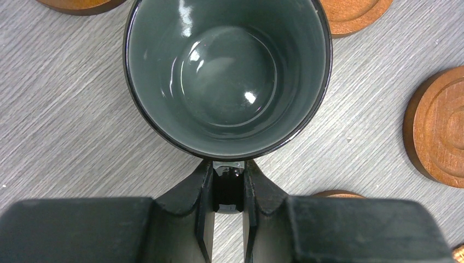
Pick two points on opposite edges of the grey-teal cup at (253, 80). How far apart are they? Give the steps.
True size ~ 8.6 cm
Edge pixels: (127, 80), (328, 80)
Size in the image = 328 - 127 = 201 px
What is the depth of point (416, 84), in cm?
21.1
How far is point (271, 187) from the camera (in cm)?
9.3
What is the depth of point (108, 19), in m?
0.185
